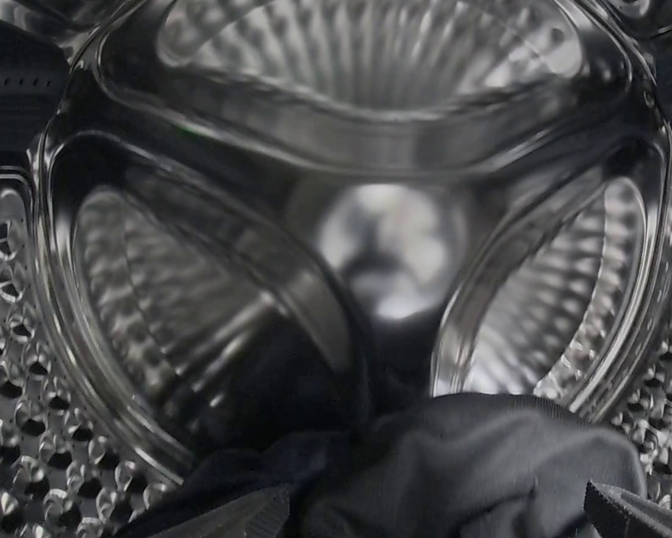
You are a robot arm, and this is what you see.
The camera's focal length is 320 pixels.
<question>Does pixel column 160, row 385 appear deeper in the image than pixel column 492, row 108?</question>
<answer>yes</answer>
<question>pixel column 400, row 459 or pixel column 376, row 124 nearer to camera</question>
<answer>pixel column 400, row 459</answer>
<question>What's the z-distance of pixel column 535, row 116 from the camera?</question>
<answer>around 181mm</answer>
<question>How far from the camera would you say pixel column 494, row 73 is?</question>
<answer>around 184mm</answer>
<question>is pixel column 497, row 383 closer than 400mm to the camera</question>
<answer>yes</answer>
